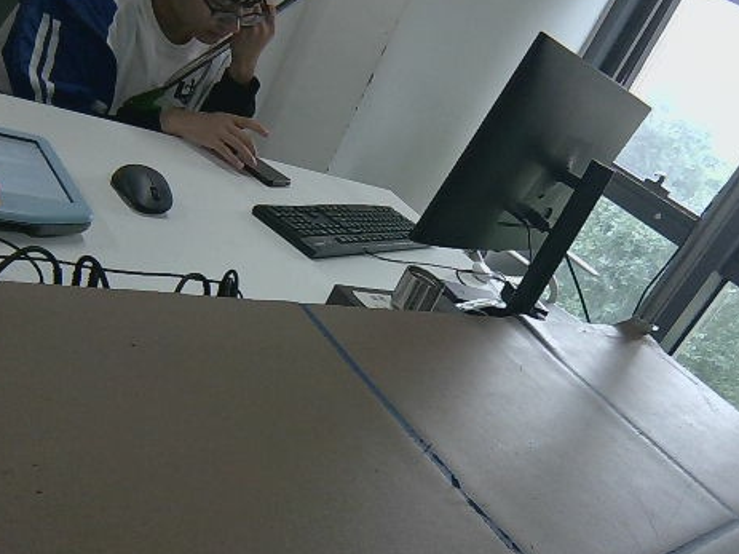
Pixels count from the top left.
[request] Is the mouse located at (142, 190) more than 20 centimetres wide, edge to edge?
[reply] Nope.
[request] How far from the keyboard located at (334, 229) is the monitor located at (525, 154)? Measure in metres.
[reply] 0.373 metres.
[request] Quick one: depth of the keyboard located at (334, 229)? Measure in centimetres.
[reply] 128.3 centimetres.
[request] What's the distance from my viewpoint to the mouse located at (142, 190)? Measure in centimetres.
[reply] 102.0 centimetres.
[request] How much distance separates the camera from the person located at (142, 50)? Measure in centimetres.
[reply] 128.5 centimetres.
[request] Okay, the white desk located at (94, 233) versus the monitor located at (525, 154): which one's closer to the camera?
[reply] The white desk.
